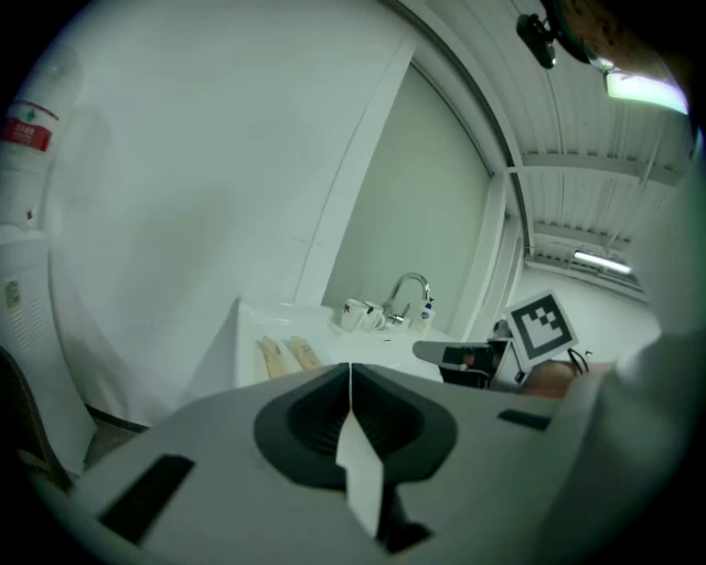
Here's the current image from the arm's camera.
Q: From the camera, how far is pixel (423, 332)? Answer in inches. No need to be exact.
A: 31
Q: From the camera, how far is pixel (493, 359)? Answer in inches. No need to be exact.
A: 5
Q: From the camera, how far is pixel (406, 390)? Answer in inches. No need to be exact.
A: 3
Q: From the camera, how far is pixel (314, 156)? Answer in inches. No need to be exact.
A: 17
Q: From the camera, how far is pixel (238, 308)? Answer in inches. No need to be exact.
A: 15
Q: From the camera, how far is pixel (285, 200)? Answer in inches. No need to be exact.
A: 17
